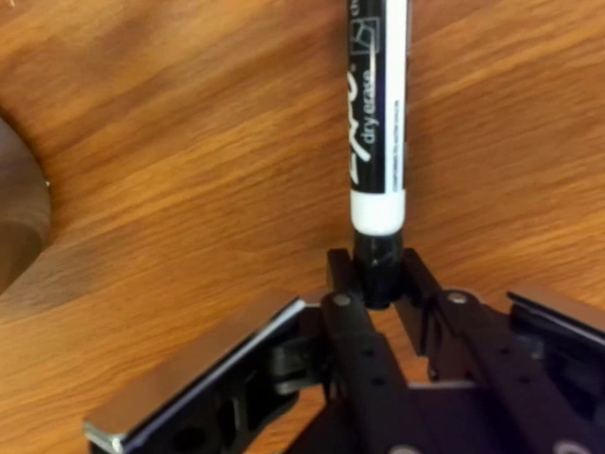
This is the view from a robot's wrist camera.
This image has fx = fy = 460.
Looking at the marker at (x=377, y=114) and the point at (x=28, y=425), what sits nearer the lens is the marker at (x=377, y=114).
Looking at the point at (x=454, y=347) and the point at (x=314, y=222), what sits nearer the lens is the point at (x=454, y=347).
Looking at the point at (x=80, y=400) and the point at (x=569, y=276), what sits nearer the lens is the point at (x=569, y=276).
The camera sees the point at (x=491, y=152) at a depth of 0.166 metres.
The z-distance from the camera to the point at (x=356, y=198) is 0.149 metres.
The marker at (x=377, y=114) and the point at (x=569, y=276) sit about 0.113 metres from each other.
